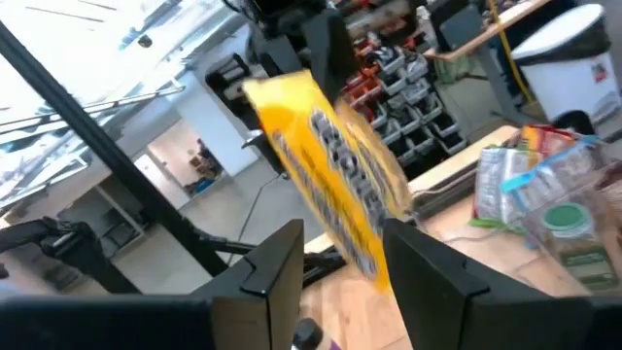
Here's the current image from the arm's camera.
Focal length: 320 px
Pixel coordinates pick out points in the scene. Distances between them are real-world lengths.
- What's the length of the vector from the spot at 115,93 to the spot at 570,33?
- 473 cm.
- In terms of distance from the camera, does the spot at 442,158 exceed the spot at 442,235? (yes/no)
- Yes.
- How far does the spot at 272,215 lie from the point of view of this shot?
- 375 cm.
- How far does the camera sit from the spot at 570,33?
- 167 cm.
